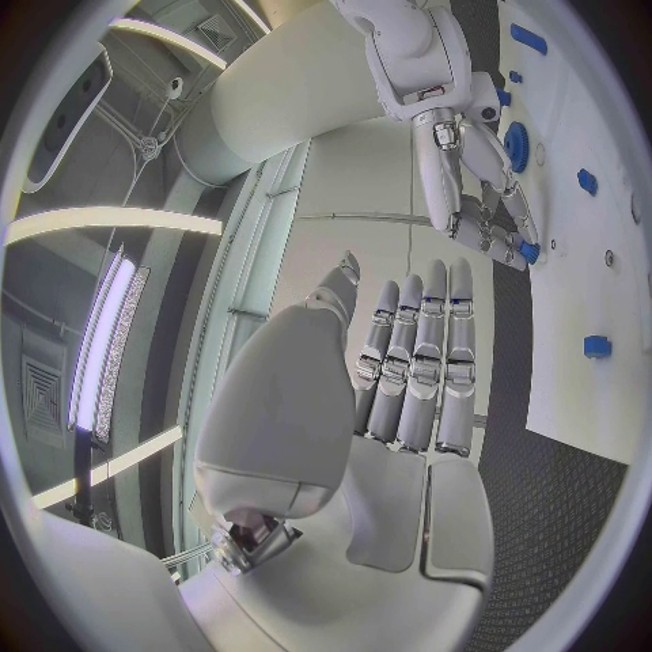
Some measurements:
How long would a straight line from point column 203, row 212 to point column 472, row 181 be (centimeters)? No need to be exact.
238cm
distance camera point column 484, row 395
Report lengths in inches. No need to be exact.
28in
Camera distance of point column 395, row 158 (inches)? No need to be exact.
39in
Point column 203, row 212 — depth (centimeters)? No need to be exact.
156cm
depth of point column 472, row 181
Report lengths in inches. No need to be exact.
32in
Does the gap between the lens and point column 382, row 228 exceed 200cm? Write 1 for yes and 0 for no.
0
